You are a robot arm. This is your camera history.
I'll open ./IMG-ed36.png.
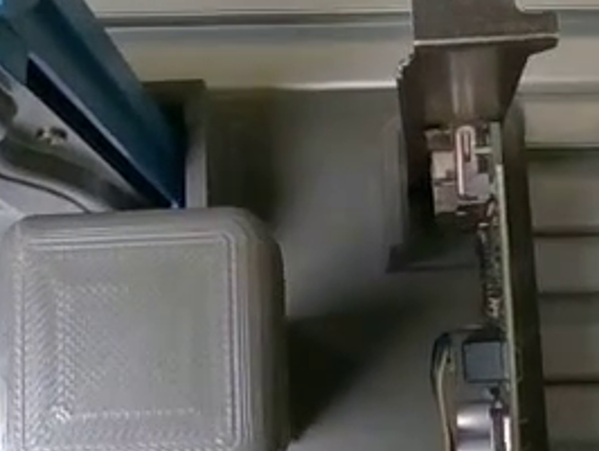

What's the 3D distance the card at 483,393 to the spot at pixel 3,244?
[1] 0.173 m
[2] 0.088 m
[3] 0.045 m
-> [2] 0.088 m
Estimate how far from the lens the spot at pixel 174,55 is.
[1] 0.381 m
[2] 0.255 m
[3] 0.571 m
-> [2] 0.255 m
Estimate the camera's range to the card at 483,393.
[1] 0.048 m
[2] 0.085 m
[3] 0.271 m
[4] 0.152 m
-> [4] 0.152 m
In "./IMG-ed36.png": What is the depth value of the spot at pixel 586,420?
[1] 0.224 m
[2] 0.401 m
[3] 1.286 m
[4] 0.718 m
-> [1] 0.224 m
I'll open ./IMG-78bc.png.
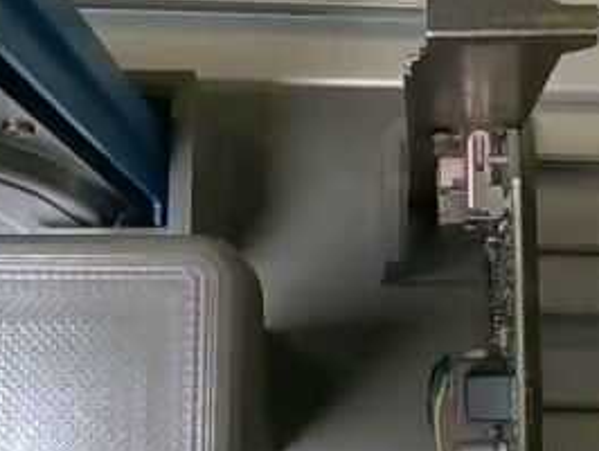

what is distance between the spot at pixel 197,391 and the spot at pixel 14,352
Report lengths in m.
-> 0.016 m
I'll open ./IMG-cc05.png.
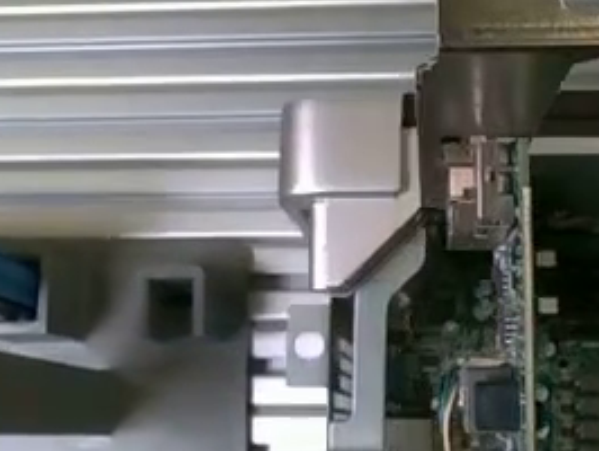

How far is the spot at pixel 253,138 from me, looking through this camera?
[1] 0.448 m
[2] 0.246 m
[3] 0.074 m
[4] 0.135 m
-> [1] 0.448 m
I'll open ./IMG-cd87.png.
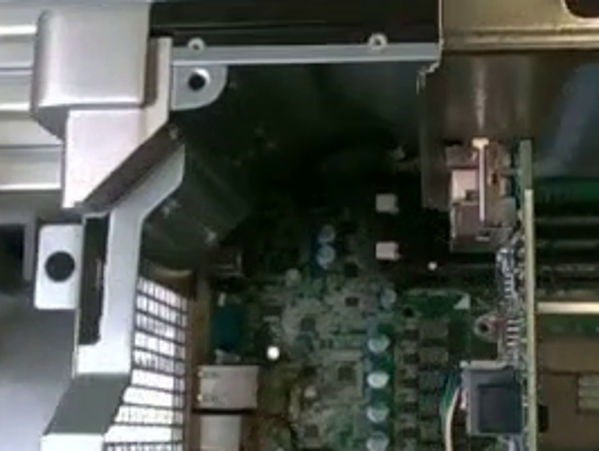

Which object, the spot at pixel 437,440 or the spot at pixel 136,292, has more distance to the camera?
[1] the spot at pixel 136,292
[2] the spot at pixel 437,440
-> [2] the spot at pixel 437,440
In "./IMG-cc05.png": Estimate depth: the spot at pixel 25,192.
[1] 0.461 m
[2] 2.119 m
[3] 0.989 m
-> [1] 0.461 m
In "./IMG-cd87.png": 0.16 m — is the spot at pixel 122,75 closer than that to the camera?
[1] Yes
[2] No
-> [2] No
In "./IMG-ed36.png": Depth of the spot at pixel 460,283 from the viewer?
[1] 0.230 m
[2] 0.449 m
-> [1] 0.230 m
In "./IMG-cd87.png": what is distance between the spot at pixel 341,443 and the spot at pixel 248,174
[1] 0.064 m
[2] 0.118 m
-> [2] 0.118 m
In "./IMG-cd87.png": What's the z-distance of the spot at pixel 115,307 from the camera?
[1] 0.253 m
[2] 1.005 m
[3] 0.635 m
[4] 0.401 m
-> [1] 0.253 m
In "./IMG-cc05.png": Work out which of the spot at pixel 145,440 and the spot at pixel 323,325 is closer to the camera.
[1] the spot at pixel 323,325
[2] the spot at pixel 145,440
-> [1] the spot at pixel 323,325
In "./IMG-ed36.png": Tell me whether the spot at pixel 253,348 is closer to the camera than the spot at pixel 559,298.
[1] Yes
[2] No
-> [1] Yes
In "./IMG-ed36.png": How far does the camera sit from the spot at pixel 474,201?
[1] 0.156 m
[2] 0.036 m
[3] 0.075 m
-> [1] 0.156 m
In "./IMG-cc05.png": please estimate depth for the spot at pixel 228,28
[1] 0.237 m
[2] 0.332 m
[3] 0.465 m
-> [3] 0.465 m
